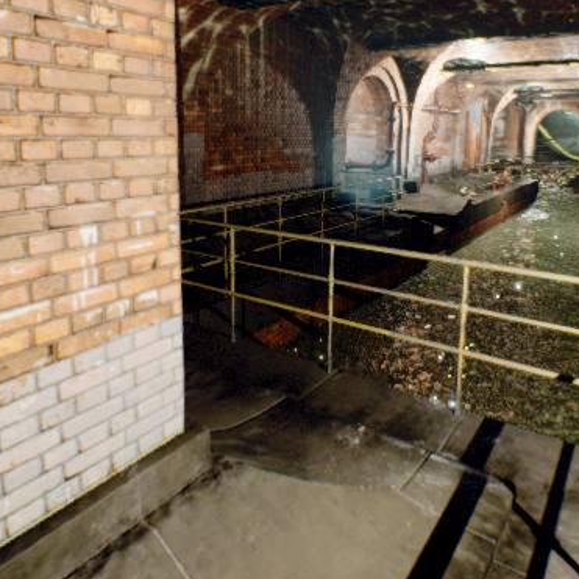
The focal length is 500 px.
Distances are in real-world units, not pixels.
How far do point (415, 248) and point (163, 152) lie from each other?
10828mm

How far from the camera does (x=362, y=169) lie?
17516 mm

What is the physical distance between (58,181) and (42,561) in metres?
1.52

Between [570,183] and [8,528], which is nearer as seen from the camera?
[8,528]

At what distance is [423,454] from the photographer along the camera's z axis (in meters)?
3.65

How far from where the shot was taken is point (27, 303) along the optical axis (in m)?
2.02

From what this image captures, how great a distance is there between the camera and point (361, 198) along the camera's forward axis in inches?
673

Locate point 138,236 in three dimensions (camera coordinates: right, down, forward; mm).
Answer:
(-705, -266, 2361)

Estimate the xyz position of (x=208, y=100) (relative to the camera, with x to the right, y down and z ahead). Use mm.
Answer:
(-1520, -3581, 8999)

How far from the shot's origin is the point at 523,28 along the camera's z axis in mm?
9091

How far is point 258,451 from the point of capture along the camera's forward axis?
346cm

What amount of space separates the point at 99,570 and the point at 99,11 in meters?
2.35

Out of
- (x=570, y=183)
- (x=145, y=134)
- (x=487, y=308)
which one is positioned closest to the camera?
(x=145, y=134)

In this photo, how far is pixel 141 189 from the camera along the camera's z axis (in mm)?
2315

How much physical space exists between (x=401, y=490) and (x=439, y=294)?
12892mm

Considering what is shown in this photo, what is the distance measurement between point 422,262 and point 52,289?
39.6 ft

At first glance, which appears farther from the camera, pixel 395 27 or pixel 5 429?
pixel 395 27

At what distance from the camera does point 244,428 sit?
3858mm

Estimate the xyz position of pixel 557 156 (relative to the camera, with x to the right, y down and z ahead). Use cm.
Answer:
(2230, -1111, 3919)

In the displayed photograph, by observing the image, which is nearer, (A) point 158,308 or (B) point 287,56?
(A) point 158,308

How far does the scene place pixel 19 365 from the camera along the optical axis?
206cm

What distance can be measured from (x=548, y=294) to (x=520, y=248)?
2537mm

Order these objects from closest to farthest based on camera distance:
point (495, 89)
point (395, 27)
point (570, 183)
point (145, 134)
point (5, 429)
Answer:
point (5, 429), point (145, 134), point (395, 27), point (495, 89), point (570, 183)
